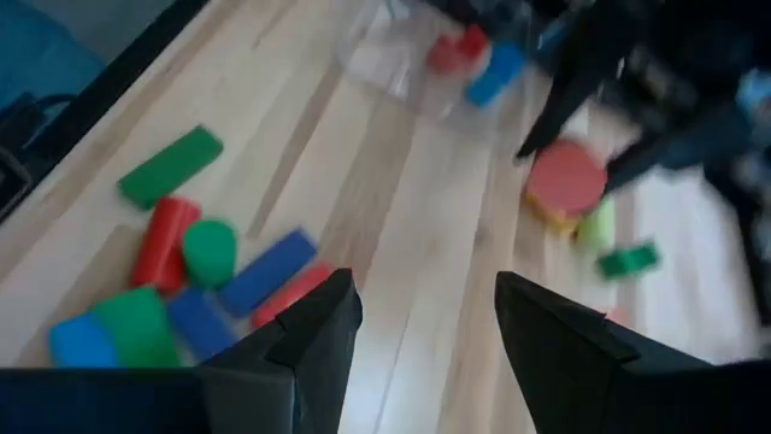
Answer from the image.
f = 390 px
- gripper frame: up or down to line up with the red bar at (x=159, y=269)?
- Down
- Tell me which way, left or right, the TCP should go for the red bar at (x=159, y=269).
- Left
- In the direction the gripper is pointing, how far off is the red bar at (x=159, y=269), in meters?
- Around 0.119 m
